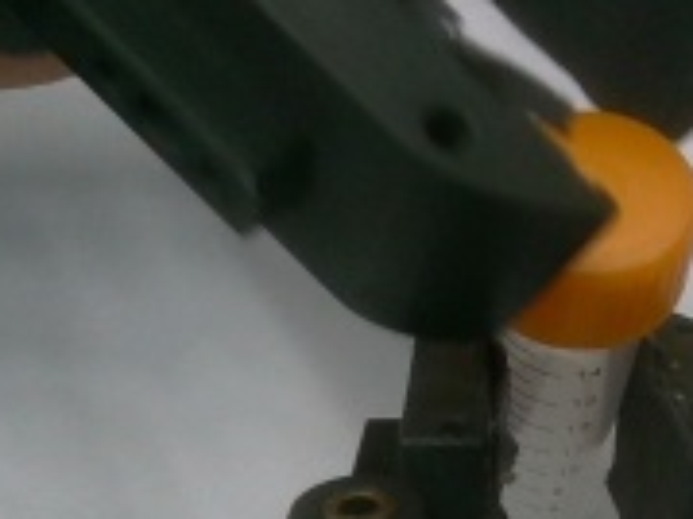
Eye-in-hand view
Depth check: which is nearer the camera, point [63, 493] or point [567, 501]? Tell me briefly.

Point [567, 501] is nearer.

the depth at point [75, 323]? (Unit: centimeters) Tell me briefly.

About 25.9 cm.

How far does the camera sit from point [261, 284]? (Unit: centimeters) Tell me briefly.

Approximately 25.9 cm.

